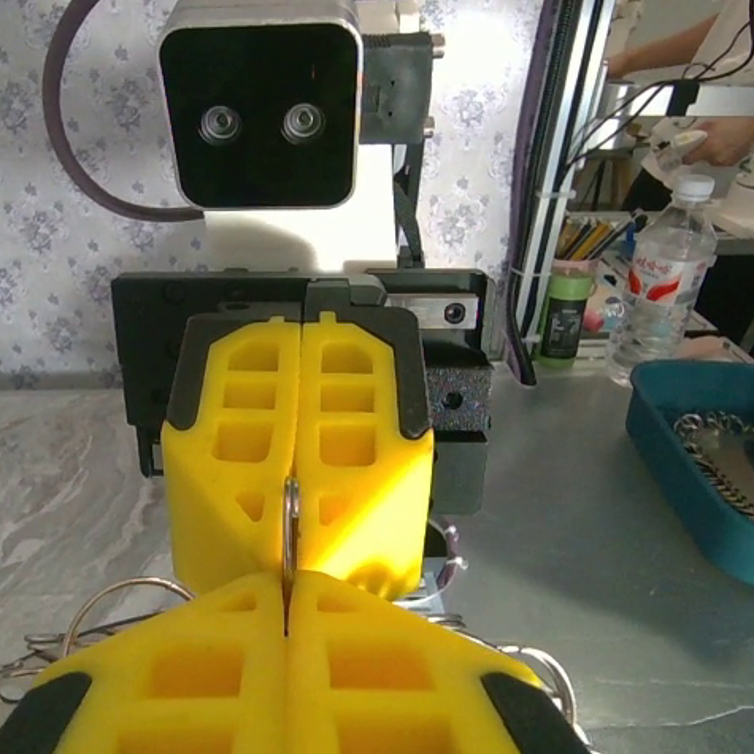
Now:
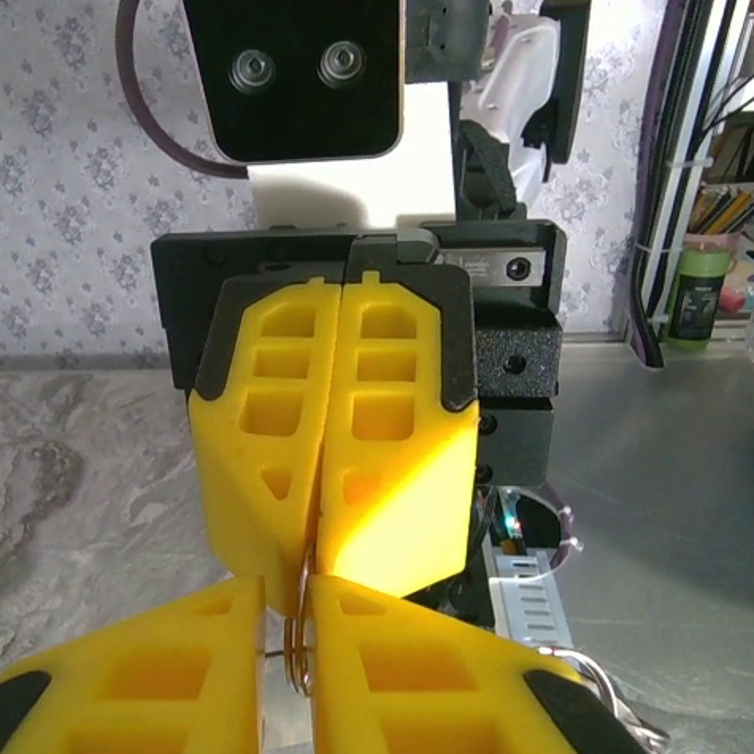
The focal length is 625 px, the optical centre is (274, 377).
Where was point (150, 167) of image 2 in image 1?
[26, 175]
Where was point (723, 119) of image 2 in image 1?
[583, 156]
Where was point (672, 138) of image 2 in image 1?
[540, 170]
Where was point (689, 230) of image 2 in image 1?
[556, 256]
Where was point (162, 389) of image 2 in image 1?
[43, 412]
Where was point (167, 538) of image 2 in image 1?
[43, 578]
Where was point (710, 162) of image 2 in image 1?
[573, 194]
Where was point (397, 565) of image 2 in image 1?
moved
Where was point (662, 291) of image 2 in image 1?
[534, 312]
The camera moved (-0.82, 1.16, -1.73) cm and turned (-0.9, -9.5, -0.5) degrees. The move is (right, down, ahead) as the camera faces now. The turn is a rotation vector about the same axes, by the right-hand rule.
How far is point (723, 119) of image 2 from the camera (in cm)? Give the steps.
Match in image 1: (583, 156)
Lens distortion: small
Without the rotation = (583, 156) rotated by (0.9, 9.5, 0.5) degrees = (730, 124)
Parallax in x = 730 - 723 = 7 px, too small to triangulate
Depth by eye ~ 56.2 cm
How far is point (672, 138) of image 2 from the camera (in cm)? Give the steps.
Match in image 1: (540, 170)
Lens distortion: small
Without the rotation = (540, 170) rotated by (0.9, 9.5, 0.5) degrees = (677, 142)
Parallax in x = 677 - 672 = 5 px, too small to triangulate
Depth by eye ~ 58.1 cm
